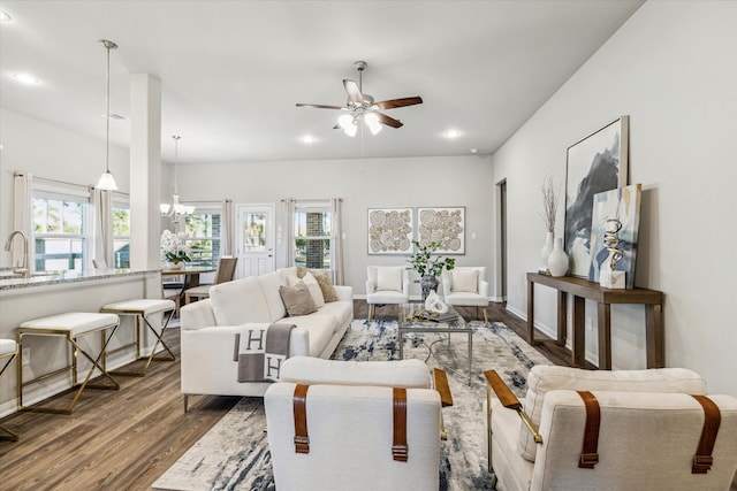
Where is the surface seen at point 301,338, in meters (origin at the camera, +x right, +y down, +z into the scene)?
(-0.45, 0.62, 2.35)

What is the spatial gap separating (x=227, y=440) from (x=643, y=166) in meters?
3.46

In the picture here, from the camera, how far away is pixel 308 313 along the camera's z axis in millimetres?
3662

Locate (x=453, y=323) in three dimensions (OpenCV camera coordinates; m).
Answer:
(0.77, 0.71, 3.20)

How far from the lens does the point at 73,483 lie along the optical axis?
173cm

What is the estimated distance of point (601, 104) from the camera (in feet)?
10.4

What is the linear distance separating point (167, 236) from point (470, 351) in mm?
4922

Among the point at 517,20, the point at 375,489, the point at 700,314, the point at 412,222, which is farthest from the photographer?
the point at 412,222

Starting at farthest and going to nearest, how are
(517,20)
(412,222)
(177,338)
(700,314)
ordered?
(412,222), (177,338), (517,20), (700,314)

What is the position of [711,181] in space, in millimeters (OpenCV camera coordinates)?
(2009, -378, 2059)

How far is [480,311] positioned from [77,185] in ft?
22.8

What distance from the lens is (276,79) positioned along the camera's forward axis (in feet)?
12.6

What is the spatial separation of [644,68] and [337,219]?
547cm

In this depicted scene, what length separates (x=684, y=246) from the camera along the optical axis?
2.26m

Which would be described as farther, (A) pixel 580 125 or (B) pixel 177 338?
(B) pixel 177 338

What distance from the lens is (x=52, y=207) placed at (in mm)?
5410

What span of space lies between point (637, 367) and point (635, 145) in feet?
5.67

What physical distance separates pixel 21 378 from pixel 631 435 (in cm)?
354

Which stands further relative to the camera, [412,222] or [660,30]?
[412,222]

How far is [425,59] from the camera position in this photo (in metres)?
3.39

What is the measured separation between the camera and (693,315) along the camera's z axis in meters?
2.19

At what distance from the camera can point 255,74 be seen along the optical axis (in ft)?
12.1

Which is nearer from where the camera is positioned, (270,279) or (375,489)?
(375,489)
